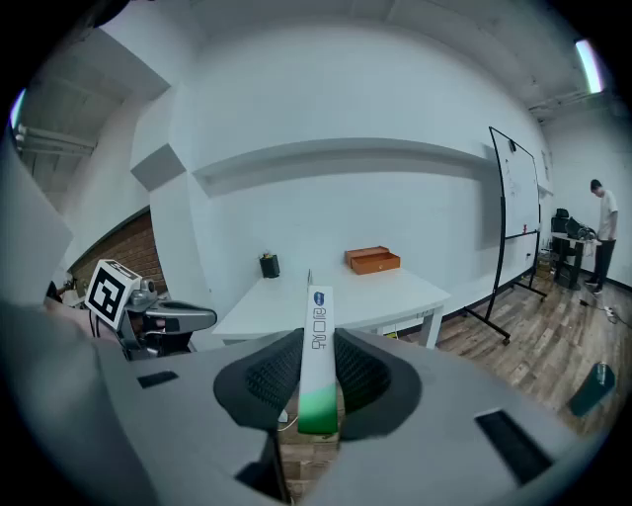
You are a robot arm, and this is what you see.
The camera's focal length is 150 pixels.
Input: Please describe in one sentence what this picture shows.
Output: A gripper holds a slim white and green box in front of a white table bearing a brown box and a small black container, while a person stands beside a desk in the background near a whiteboard.
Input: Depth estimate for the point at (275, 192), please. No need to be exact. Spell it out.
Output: Nine hundred twenty-two millimetres
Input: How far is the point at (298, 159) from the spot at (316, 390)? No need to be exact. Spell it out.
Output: One thousand eighty-two millimetres
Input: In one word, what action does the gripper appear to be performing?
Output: Holding
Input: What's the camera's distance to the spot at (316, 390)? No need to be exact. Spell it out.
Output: Seventy-seven millimetres
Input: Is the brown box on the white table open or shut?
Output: Open
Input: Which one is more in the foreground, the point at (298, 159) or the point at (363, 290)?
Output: The point at (363, 290)
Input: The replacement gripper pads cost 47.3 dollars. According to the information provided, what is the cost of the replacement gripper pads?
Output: The replacement gripper pads cost 47.3 dollars.
